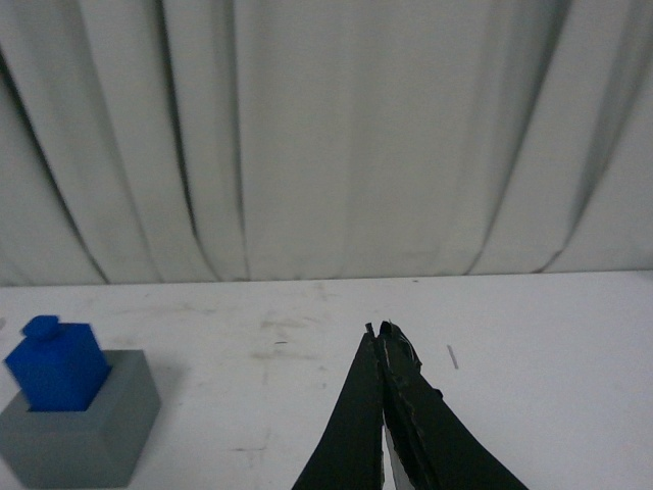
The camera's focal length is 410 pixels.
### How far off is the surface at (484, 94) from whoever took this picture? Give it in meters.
approx. 0.447 meters

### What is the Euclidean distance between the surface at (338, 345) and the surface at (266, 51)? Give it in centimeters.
approx. 34.4 centimeters

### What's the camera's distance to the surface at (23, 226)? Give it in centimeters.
approx. 53.0 centimeters

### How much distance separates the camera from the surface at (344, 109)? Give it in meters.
approx. 0.448 meters

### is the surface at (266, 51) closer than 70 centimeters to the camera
yes

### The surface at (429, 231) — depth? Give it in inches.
approx. 22.2 inches

